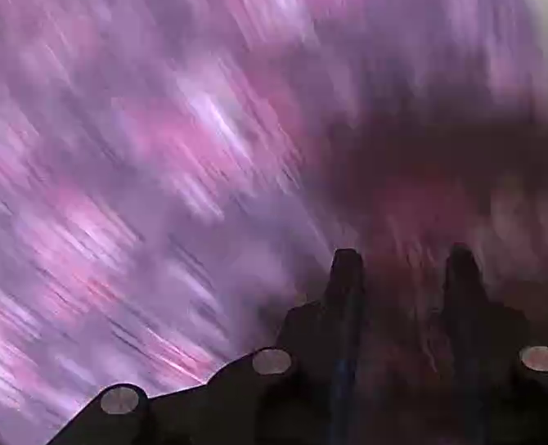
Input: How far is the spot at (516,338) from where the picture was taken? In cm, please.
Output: 8.5
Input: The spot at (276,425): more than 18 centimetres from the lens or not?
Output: no
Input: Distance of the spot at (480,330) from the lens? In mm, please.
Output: 89
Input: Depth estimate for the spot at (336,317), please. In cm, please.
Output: 9.9
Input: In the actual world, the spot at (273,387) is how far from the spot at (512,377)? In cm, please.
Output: 4.0
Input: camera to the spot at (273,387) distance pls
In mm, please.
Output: 82
